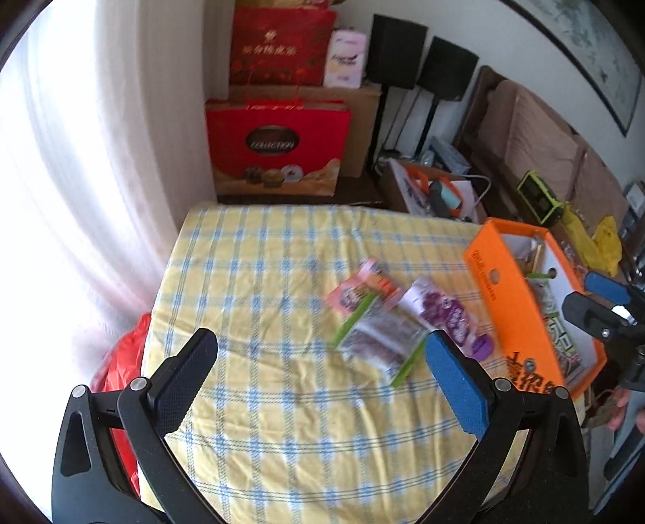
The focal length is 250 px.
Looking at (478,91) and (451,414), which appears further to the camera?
(478,91)

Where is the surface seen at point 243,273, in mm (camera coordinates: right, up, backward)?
(-82, -15, -256)

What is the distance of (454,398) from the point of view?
0.07 metres

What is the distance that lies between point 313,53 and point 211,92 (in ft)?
0.80

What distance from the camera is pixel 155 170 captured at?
0.23m

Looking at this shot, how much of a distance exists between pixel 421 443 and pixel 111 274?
0.42m

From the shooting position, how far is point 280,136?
476mm

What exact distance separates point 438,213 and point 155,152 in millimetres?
665

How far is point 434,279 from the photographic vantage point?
0.925ft

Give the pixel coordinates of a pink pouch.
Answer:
[355,292]

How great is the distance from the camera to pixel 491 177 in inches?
26.69

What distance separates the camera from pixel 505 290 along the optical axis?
22.8 cm

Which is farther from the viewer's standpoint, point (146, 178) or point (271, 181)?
point (271, 181)

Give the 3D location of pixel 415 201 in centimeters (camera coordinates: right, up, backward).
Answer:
(25.8, 16.0, -63.1)

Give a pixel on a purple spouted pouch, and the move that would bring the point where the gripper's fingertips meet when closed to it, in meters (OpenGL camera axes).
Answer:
(447, 315), offset (0.130, -0.022, -0.097)

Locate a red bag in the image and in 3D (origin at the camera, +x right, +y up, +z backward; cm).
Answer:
(121,362), at (-28.8, -14.9, -25.1)

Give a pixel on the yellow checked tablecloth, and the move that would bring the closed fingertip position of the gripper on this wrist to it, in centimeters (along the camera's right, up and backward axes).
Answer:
(258,282), offset (-6.4, 1.2, -12.2)

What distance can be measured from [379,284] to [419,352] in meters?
0.08

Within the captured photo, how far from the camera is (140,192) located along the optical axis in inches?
8.30

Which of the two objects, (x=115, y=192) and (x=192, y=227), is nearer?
(x=115, y=192)

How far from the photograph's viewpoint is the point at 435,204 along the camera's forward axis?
65.0 centimetres
